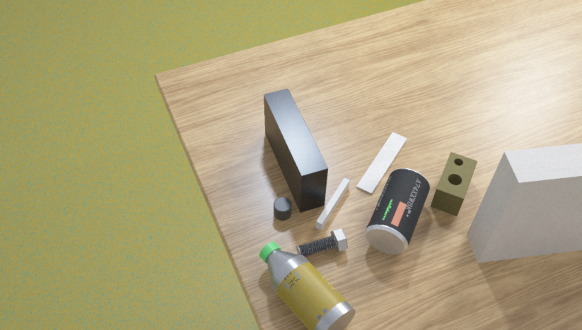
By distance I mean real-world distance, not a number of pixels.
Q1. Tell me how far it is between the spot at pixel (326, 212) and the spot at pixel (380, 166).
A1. 0.140 m.

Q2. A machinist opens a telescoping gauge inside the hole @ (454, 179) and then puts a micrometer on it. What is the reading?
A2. 0.022 m.

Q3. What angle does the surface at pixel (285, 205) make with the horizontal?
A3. 0 deg.

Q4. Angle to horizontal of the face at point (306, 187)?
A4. 90 deg.

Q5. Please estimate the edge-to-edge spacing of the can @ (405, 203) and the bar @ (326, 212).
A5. 0.058 m.

